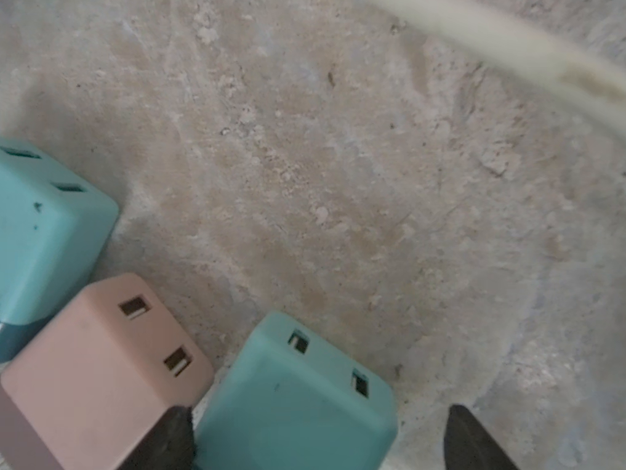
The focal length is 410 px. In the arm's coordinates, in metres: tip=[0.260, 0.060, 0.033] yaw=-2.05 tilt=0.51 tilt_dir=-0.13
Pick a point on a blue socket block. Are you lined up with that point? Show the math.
Blue socket block: pixel (295, 436)
Spot straight below the gripper: (305, 424)
Offset right in the picture ~ -0.003 m
Offset up in the picture ~ -0.004 m
Picture right, in the arm's axes = (cos(yaw), sin(yaw)) = (cos(-2.05), sin(-2.05)) = (-0.461, -0.887)
Picture up, in the arm's axes = (-sin(yaw), cos(yaw)) = (0.887, -0.461)
Move = offset right * picture right + offset up * picture up = -0.003 * (-0.461, -0.887) + (-0.004) * (0.887, -0.461) = (-0.002, 0.005) m
Goal = tip + move = (0.260, 0.060) + (-0.002, 0.005) = (0.258, 0.065) m
Distance to move = sqrt((-0.002)**2 + 0.005**2) = 0.005 m
Lined up (within 0.02 m)? 0.005 < 0.02, so yes
